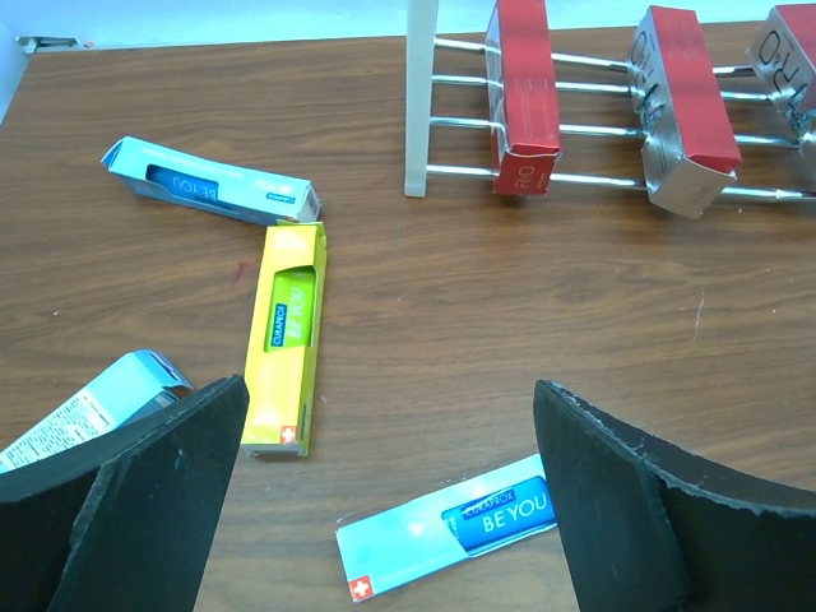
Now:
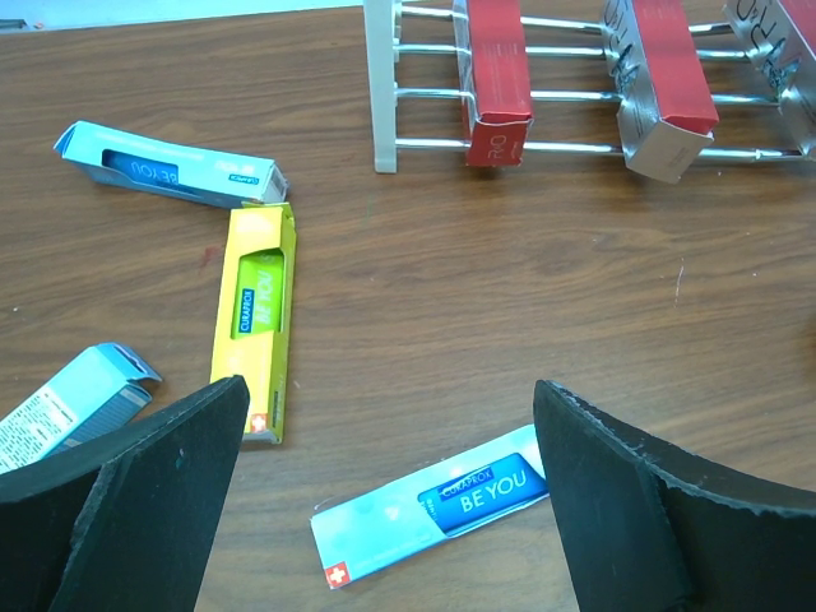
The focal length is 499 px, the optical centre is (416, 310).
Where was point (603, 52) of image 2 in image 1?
[629, 90]
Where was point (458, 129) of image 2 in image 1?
[486, 157]
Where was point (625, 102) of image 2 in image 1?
[650, 139]
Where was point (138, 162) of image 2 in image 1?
[179, 178]
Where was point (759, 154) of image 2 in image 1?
[779, 194]
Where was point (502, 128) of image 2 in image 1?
[531, 159]
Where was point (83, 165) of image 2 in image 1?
[127, 178]
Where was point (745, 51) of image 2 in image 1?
[767, 94]
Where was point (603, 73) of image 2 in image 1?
[628, 109]
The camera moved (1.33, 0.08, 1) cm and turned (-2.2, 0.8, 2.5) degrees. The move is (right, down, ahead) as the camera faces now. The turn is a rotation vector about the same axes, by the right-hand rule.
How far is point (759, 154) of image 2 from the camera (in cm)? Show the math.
In image 1: (779, 194)
Lens distortion: small
Without the rotation = (779, 194) rotated by (2.2, -0.8, -2.5) degrees = (766, 159)
Shift in x = 766 − 759 = 7 px, too small to triangulate
Depth by eye ≈ 39.4 cm
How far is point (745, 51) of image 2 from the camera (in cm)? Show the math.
In image 1: (767, 94)
Lens distortion: small
Without the rotation = (767, 94) rotated by (2.2, -0.8, -2.5) degrees = (753, 58)
Shift in x = 753 − 745 = 8 px, too small to triangulate
Depth by eye ≈ 43.6 cm
